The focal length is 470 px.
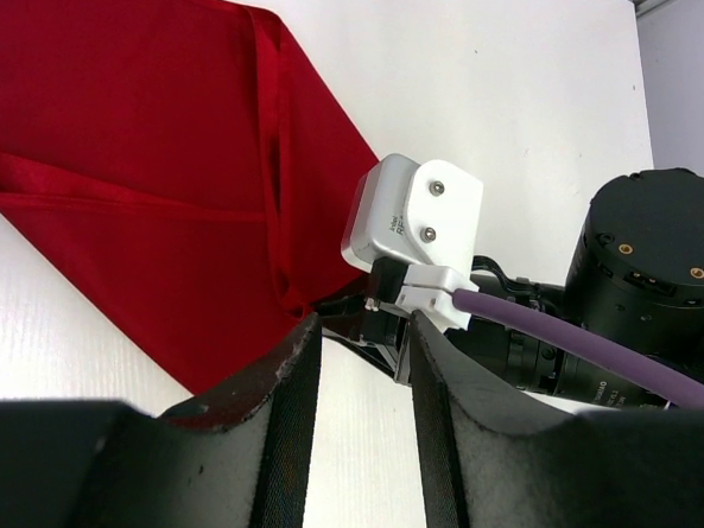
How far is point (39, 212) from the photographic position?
0.289 m

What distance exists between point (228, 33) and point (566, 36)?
0.464 m

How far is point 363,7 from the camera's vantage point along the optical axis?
43.4 cm

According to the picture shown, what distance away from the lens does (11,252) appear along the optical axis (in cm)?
28.1

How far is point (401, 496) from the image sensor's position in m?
0.396

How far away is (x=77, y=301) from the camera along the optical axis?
295mm

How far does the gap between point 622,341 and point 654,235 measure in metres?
0.045

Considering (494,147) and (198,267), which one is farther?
(494,147)

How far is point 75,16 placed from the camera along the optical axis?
31.2cm

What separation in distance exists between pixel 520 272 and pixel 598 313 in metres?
0.334

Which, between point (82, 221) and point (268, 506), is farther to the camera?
point (82, 221)

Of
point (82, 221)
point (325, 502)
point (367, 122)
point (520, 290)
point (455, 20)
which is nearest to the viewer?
point (520, 290)

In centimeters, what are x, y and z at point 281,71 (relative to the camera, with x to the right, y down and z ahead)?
(-5.7, -15.8, 38.2)

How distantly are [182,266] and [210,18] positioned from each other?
0.193 m

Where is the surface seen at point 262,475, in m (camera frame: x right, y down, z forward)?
(-0.013, 0.031, 0.068)

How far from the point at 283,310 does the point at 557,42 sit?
1.660ft

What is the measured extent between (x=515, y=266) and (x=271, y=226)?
0.277 metres

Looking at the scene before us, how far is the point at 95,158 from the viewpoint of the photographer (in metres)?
0.308

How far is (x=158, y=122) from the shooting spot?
1.083 feet

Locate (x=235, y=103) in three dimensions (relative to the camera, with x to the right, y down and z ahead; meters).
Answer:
(-0.090, -0.124, 0.360)

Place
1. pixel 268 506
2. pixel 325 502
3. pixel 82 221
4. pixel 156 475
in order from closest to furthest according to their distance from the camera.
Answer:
pixel 156 475 → pixel 268 506 → pixel 82 221 → pixel 325 502

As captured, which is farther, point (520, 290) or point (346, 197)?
point (346, 197)

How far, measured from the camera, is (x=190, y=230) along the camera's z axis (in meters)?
0.332
